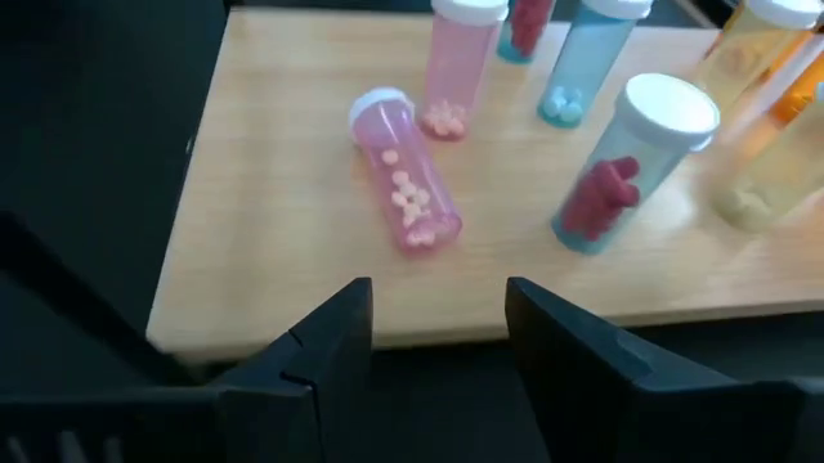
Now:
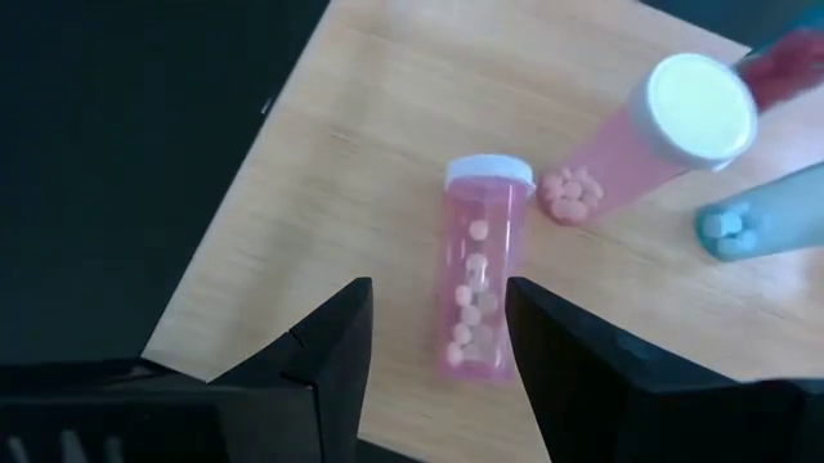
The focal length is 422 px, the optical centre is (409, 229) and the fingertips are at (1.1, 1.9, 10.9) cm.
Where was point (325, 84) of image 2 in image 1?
[232, 117]
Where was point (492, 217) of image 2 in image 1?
[396, 142]
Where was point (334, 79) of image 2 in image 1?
[237, 111]
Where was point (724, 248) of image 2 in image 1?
[566, 118]
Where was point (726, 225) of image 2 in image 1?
[557, 102]
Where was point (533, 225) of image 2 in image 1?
[430, 146]
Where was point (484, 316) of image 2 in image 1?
[422, 207]
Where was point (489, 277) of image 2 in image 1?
[415, 181]
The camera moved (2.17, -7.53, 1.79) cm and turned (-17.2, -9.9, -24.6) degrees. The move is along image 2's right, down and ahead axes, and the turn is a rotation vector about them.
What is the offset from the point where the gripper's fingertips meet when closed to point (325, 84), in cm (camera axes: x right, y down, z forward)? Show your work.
In image 1: (232, 117)
Lens distortion: small
Corrected for the turn = (232, 117) rotated by (17.2, 9.9, 24.6) degrees = (387, -81)
Parallax in y = -81 − 84 = -165 px
Pixels from centre = -81 − 229 = -310 px
Depth = (focal length × move down − pixels from centre × move ahead) / parallax = (422 × (-7.53) − (-310) × 1.79) / (-165) = (-3177.66 − (-554.9)) / (-165) = -2622.76 / (-165) = 15.9 cm
Right of the camera = (x − centre x) × depth / focal length = (325 − 409) × 15.9 / 422 = -3.2 cm
Down from the camera = (y − centre y) × depth / focal length = (84 − 229) × 15.9 / 422 = -5.5 cm
Offset = (right, down, depth) − fingertips = (-3.2, -5.5, 15.9) − (1.1, 1.9, 10.9) = (-4.3, -7.4, 5.0) cm
Between the fingers? no
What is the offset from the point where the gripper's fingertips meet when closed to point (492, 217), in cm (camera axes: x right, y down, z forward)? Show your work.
In image 1: (396, 142)
Lens distortion: small
Corrected for the turn = (396, 142) rotated by (17.2, 9.9, 24.6) degrees = (543, 17)
Parallax in y = 17 − 217 = -200 px
Pixels from centre = 17 − 229 = -212 px
Depth = (focal length × move down − pixels from centre × move ahead) / parallax = (422 × (-7.53) − (-212) × 1.79) / (-200) = (-3177.66 − (-379.48)) / (-200) = -2798.18 / (-200) = 14.0 cm
Right of the camera = (x − centre x) × depth / focal length = (492 − 409) × 14.0 / 422 = 2.8 cm
Down from the camera = (y − centre y) × depth / focal length = (217 − 229) × 14.0 / 422 = -0.4 cm
Offset = (right, down, depth) − fingertips = (2.8, -0.4, 14.0) − (1.1, 1.9, 10.9) = (1.7, -2.3, 3.1) cm
Between the fingers? no
